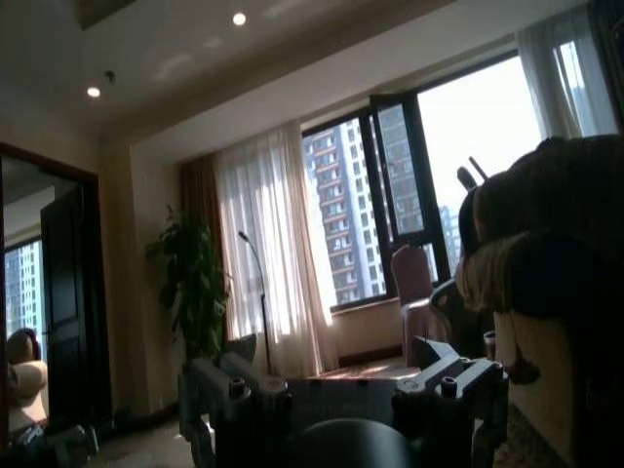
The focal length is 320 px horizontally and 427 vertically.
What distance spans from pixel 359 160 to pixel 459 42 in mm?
1442

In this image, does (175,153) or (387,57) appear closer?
(387,57)

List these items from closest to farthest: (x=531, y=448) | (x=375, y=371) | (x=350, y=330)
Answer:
1. (x=531, y=448)
2. (x=375, y=371)
3. (x=350, y=330)

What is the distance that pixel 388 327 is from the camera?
360.9 centimetres

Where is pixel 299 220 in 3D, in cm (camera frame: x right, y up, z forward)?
(-18.1, 17.8, 392.4)

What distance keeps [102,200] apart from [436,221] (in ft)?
12.454

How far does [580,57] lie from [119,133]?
4.930 m

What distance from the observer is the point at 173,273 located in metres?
3.491

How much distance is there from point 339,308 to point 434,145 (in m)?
1.855

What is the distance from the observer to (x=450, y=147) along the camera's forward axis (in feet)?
12.256

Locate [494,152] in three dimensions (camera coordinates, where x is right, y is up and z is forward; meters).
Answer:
(2.048, 0.746, 3.590)

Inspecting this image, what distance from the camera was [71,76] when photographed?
2.730m

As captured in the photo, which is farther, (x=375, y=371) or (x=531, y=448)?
(x=375, y=371)

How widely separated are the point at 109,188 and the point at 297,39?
7.933ft

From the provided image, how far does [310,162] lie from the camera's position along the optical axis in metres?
4.211

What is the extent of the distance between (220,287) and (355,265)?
5.301 feet

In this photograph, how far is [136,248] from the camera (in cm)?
339.7

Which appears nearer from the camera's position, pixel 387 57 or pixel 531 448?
pixel 531 448

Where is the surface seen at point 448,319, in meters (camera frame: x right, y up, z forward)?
(1.143, -0.505, 2.695)

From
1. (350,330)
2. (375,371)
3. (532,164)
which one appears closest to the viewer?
(532,164)

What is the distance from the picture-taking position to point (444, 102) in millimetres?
3797

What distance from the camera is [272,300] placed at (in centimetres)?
395.6

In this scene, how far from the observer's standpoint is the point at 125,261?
341.8cm
